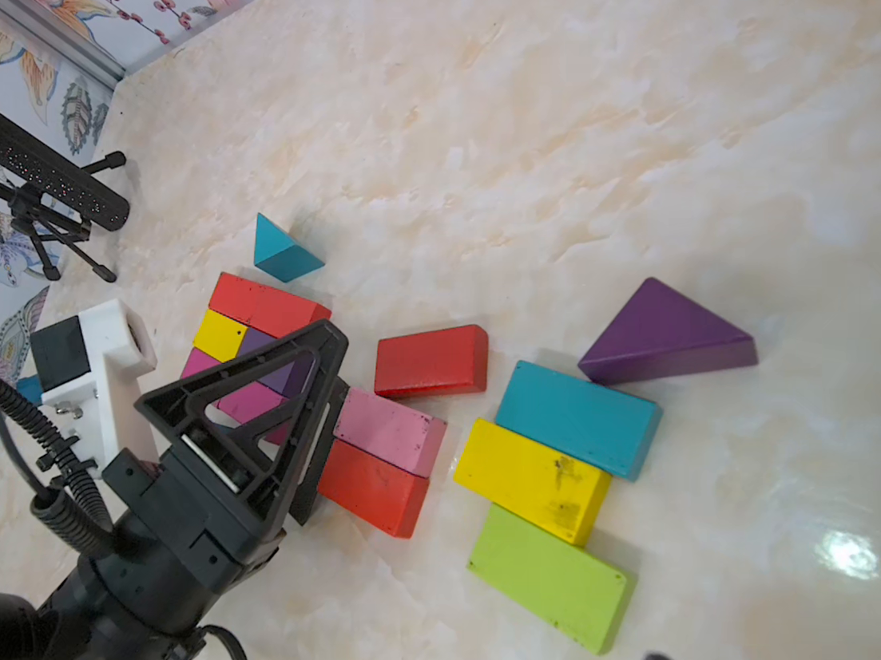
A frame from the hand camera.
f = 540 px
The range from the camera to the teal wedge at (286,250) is 353 millimeters.
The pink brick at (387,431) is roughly 28 millimeters across.
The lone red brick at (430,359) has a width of 32 millimeters.
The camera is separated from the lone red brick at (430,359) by 275 millimeters.
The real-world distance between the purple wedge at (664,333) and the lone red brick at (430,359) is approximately 110 millimeters.
